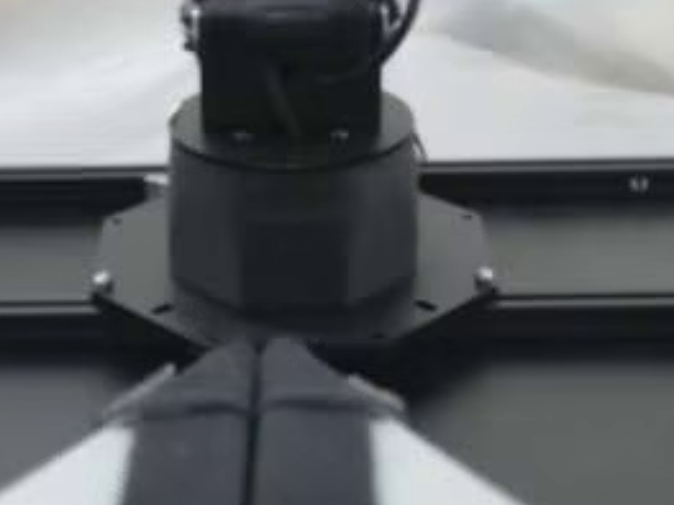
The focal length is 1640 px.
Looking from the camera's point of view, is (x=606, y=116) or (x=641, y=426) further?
(x=606, y=116)

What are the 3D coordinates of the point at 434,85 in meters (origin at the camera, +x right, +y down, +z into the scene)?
(0.063, -0.108, 1.089)

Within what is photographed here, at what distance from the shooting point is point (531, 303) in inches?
31.66

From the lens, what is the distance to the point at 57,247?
0.90 m

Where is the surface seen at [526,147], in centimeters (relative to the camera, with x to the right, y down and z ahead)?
(11.7, -6.5, 103.3)

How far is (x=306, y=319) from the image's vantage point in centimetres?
76.5

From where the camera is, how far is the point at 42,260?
0.89 metres

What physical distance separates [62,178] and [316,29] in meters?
0.29

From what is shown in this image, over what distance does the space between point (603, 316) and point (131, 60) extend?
363mm

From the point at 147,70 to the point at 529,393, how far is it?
1.225 feet

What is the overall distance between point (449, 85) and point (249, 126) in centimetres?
34.2

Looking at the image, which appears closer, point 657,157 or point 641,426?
point 641,426

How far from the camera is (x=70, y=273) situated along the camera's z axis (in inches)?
34.48

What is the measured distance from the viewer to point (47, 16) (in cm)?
98.9

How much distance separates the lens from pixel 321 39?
0.72 meters

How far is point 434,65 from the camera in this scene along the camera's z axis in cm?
110.1

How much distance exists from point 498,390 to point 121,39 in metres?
0.38

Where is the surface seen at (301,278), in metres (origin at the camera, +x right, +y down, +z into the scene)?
(-0.017, 0.012, 0.765)

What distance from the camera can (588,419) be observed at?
737mm

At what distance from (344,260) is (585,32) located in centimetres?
38.4
